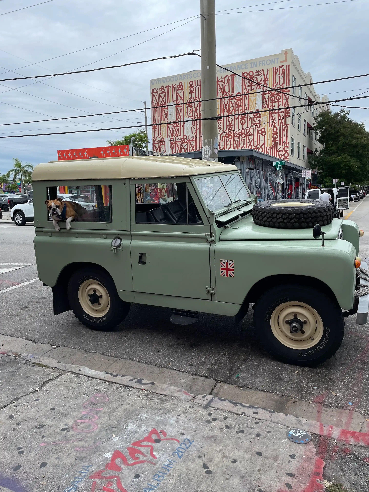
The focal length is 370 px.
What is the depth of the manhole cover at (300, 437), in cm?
293.4
